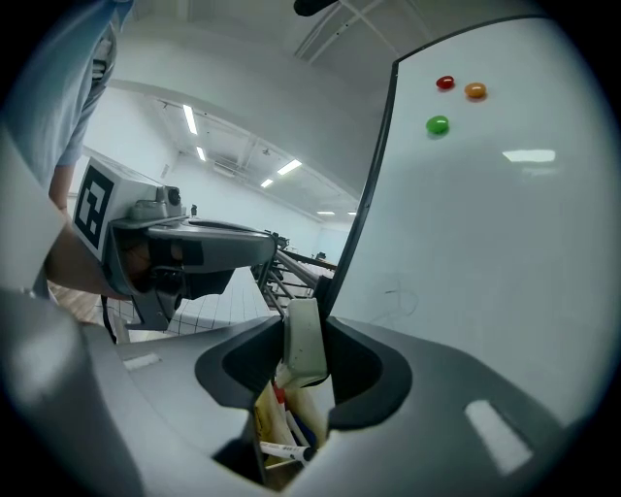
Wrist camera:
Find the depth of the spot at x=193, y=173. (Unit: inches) Maybe 164.0 inches.
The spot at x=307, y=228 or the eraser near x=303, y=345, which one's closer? the eraser near x=303, y=345
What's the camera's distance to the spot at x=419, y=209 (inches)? 5.0 inches or so.
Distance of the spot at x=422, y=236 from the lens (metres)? Depth: 0.118 metres.
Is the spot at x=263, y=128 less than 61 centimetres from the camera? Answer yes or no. no
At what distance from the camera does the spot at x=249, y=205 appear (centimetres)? I'd say 494.5 centimetres.
